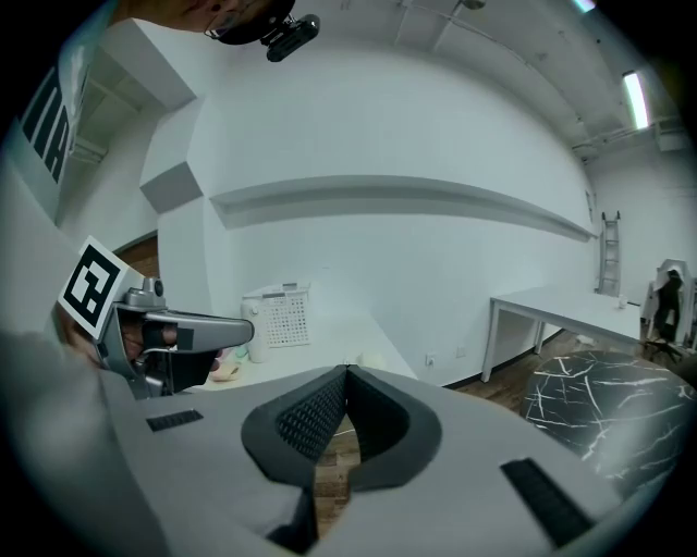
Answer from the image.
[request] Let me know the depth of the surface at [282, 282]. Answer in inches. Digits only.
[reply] 34.5
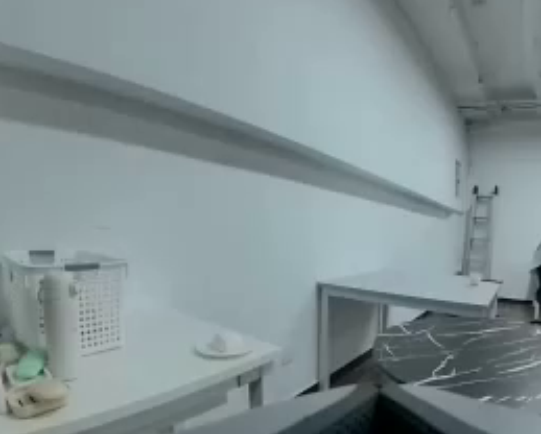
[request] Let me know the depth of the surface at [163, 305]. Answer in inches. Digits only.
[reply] 46.9
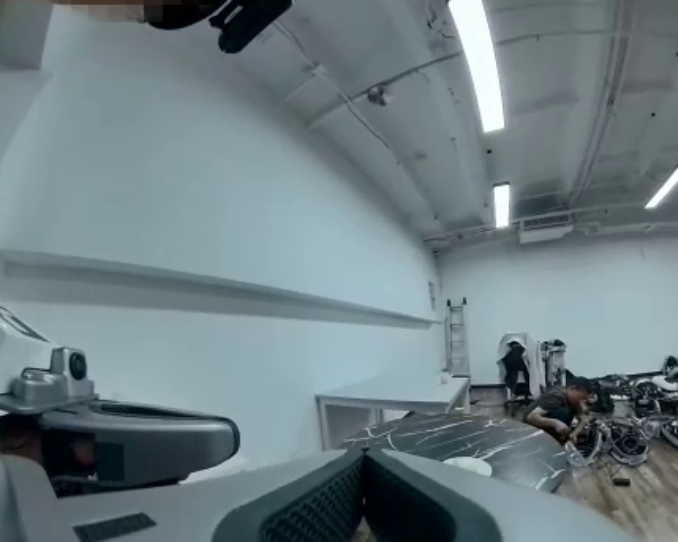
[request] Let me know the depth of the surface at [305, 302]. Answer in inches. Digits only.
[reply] 70.3
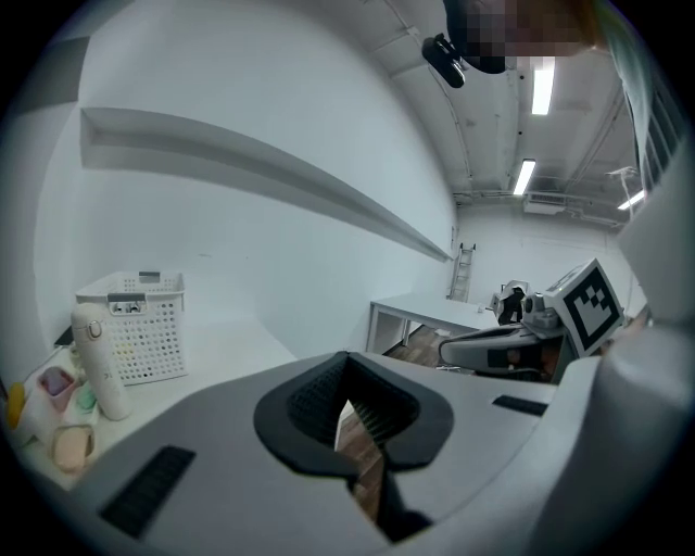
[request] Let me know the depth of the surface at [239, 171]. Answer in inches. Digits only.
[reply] 21.2
